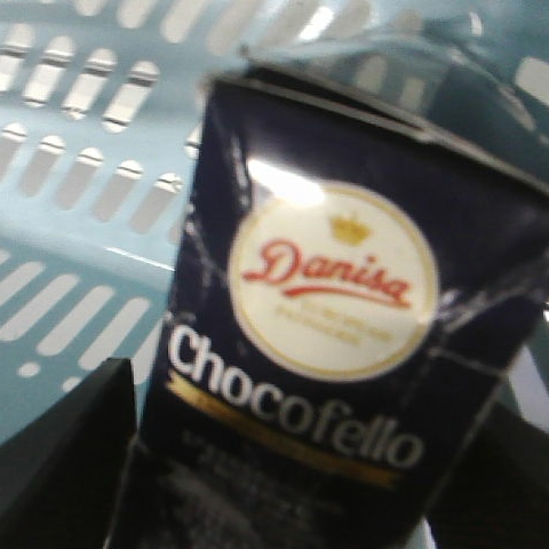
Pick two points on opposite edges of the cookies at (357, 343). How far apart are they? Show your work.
Real size ≈ 4.6 cm
Edges: (168, 302), (503, 375)
Apparent size = √((503 − 168)² + (375 − 302)²) = 343 px
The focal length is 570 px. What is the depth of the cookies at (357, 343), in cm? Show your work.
Depth = focal length × real size / apparent size = 570 × 4.6 / 343 = 7.6 cm
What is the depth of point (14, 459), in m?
0.078
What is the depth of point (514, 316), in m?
0.068
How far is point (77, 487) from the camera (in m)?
0.084
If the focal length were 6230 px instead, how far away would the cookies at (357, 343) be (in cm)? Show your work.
Depth = focal length × real size / apparent size = 6230 × 4.6 / 343 = 83.6 cm
